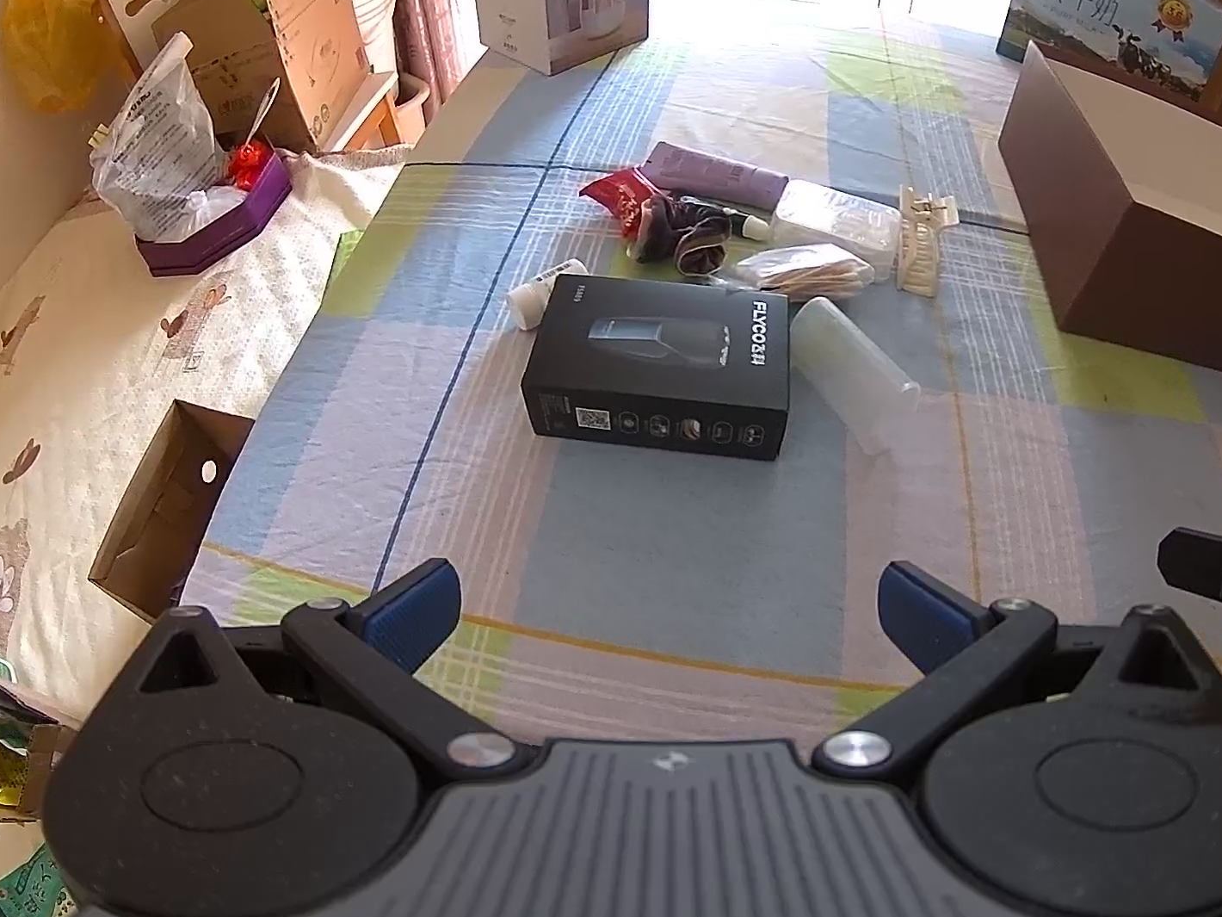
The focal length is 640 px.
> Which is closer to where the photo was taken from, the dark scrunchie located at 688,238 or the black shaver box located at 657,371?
The black shaver box.
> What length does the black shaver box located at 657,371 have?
12.6 cm.
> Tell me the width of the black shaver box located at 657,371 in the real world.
8.9 cm.
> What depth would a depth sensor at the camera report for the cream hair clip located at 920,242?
39.2 cm.
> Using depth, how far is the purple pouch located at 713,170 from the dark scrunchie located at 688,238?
10.6 cm.
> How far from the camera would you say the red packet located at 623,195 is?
41.6 cm.
